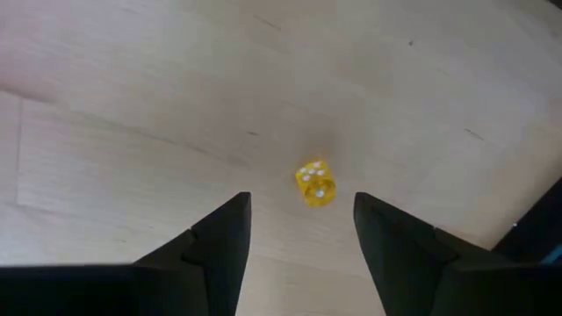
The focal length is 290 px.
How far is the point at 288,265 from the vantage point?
0.483ft

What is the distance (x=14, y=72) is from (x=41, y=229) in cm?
6.5

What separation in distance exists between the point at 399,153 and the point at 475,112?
3.6 cm

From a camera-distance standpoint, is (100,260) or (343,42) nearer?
(343,42)

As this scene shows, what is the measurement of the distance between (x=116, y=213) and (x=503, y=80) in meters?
0.170

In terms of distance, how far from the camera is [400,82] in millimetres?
110

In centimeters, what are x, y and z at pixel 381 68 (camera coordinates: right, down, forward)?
(3.8, -3.3, 10.7)

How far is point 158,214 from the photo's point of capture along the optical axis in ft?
0.402

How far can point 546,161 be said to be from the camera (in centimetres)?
13.9

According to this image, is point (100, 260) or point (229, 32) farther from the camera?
point (100, 260)

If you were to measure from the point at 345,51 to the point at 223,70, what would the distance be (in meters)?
0.044

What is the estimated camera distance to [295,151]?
11.8cm

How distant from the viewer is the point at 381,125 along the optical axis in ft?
0.387

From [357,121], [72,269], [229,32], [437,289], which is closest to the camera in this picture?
[72,269]

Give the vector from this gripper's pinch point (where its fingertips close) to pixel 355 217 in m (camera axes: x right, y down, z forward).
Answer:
(0.018, 0.005, -0.002)

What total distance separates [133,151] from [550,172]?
0.642ft

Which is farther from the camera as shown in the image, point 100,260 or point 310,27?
point 100,260

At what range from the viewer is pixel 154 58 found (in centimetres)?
9.5

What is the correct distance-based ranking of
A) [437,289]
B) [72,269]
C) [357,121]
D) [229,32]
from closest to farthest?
[72,269], [437,289], [229,32], [357,121]

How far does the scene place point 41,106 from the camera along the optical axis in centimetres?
9.7

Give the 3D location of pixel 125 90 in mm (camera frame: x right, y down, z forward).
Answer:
(-54, -22, 98)

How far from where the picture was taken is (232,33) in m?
0.095

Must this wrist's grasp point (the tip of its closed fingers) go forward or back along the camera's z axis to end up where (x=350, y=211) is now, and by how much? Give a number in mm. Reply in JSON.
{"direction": "forward", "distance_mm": 27}

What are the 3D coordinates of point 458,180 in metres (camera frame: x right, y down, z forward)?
(0.086, 0.012, 0.137)

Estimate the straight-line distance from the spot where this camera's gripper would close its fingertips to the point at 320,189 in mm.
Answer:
16

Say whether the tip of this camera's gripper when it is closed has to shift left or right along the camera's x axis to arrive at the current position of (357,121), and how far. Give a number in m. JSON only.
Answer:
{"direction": "right", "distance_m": 0.021}

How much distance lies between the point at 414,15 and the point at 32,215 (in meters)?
0.166
